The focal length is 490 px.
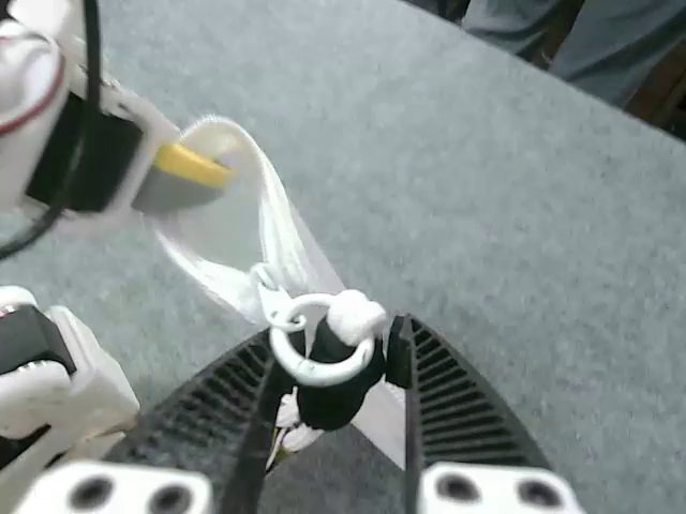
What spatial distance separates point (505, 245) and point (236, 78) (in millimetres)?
325

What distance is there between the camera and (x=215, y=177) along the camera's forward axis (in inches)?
8.07

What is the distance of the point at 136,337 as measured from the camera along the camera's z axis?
1.172 feet

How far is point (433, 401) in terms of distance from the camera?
9.9cm

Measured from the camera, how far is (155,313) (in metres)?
0.37

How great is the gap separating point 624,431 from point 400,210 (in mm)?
227

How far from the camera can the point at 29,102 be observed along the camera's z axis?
0.16 metres

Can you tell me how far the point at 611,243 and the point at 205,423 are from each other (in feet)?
1.31

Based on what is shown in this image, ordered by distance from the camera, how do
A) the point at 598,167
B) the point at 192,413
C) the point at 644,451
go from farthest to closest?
the point at 598,167
the point at 644,451
the point at 192,413

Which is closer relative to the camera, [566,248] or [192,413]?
[192,413]

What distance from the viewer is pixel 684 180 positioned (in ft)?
1.43

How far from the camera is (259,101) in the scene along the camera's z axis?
0.50 metres

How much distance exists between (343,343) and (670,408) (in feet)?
1.02

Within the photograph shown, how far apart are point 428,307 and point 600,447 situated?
5.57 inches

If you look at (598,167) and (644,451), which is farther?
(598,167)

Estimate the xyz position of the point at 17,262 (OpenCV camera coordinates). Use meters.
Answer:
(-0.256, 0.009, 0.394)

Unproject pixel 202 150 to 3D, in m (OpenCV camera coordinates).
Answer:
(-0.057, -0.043, 0.209)

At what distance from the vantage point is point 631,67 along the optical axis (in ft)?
2.63

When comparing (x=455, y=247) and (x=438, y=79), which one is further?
(x=438, y=79)

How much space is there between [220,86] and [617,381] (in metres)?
0.45

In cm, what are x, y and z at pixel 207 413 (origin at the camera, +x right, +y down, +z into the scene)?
(-2.5, 3.2, 9.5)

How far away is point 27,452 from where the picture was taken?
0.26 m

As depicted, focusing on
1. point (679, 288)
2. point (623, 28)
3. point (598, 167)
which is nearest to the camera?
point (679, 288)
